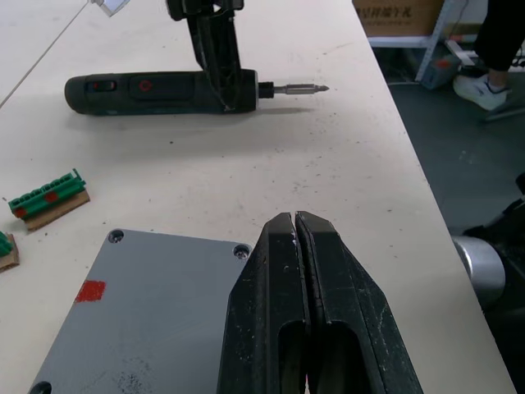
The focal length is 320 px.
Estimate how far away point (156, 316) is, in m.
0.13
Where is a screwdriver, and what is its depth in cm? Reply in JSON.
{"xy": [177, 92], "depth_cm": 27.8}
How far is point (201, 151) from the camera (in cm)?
27.2
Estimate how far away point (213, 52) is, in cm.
25.4
